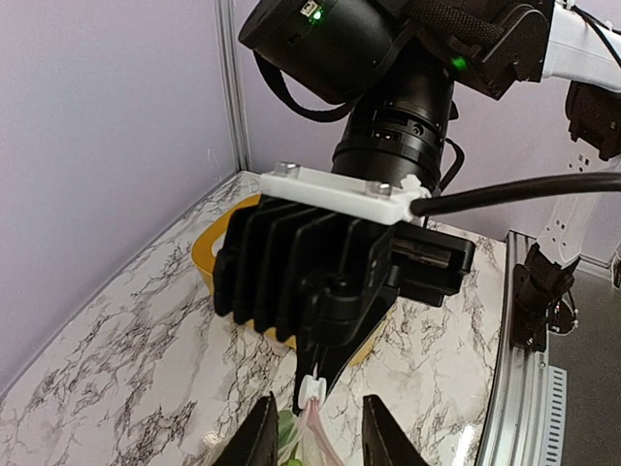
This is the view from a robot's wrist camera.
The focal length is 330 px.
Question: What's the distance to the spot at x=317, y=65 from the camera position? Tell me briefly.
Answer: I'd estimate 130 millimeters.

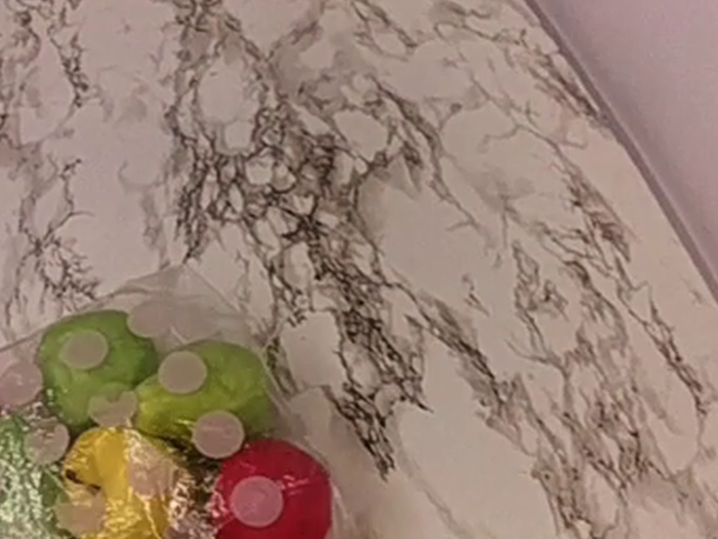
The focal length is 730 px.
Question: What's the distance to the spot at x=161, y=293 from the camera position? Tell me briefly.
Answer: I'd estimate 478 millimeters.

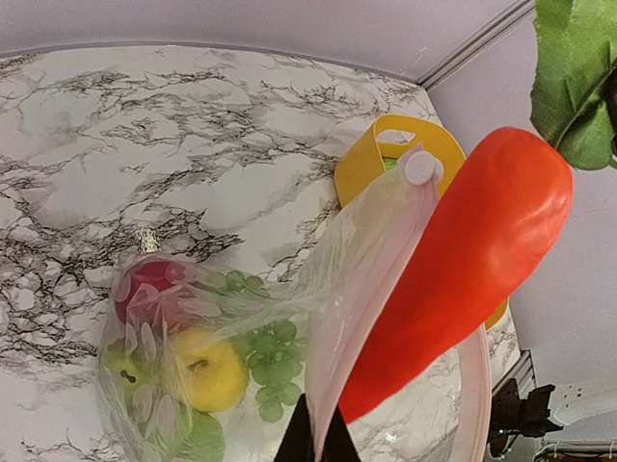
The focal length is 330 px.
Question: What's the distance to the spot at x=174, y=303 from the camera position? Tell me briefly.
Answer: I'd estimate 265 millimeters.

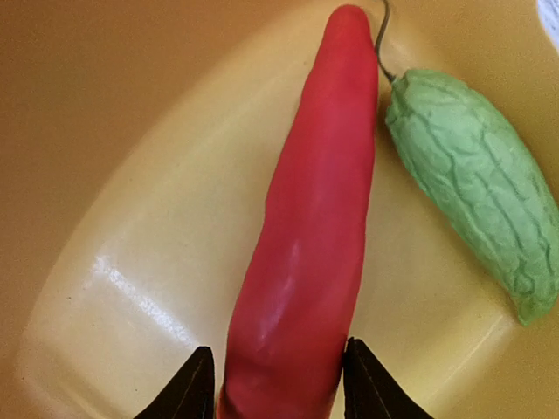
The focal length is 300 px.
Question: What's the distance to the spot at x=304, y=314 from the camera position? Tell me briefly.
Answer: I'd estimate 76 millimeters.

